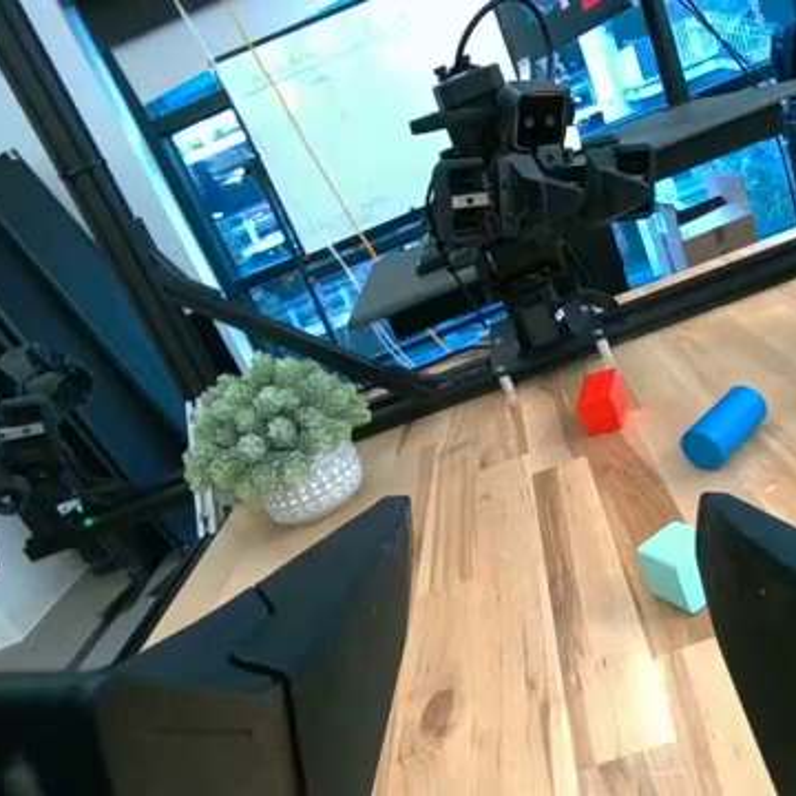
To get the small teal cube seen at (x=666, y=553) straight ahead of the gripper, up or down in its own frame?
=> down
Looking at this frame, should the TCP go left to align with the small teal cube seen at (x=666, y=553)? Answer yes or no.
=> no
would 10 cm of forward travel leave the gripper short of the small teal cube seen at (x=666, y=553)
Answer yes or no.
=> yes
